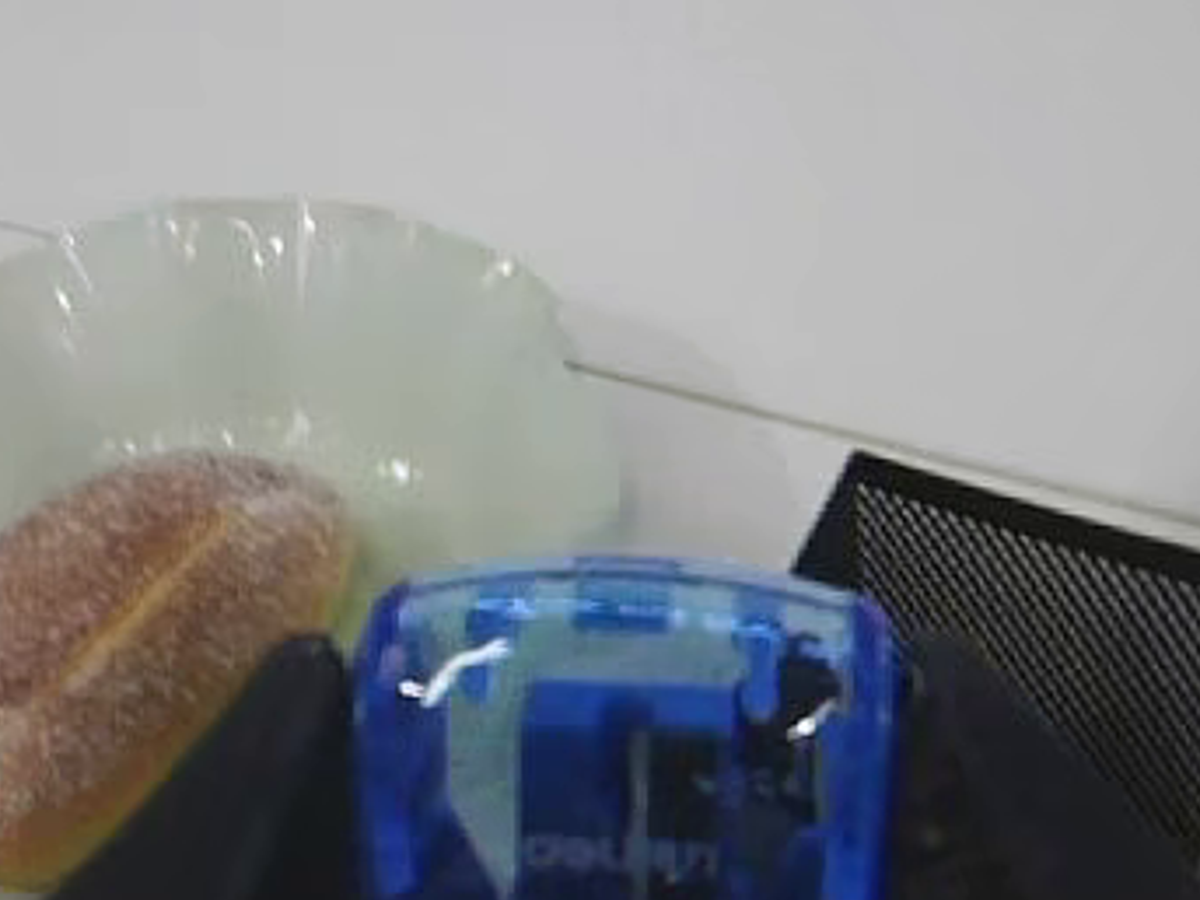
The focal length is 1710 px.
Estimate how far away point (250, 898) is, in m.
0.084
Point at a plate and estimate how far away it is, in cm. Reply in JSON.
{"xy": [358, 344], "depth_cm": 45.3}
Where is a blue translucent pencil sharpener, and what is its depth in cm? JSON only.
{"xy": [624, 758], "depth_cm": 10.8}
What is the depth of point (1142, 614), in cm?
28.3
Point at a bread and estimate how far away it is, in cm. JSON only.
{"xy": [103, 632], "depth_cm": 35.5}
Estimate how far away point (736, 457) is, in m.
0.446
